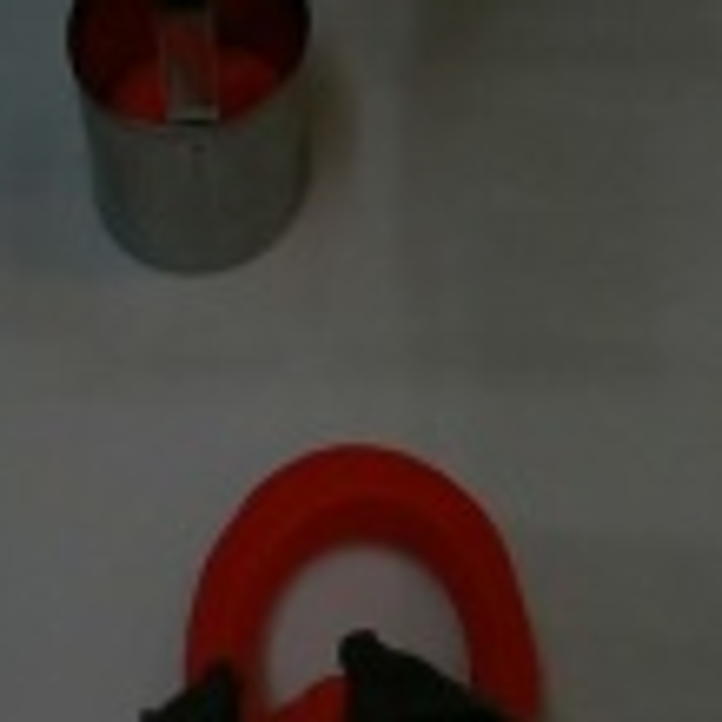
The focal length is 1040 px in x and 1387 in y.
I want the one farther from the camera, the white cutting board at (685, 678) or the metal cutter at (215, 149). metal cutter
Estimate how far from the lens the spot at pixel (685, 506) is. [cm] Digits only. 21.5
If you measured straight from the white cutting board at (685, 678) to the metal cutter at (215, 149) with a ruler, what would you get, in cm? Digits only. 12.7
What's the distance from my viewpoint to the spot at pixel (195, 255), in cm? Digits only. 24.0
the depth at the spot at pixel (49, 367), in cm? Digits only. 23.0
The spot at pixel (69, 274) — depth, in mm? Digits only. 244
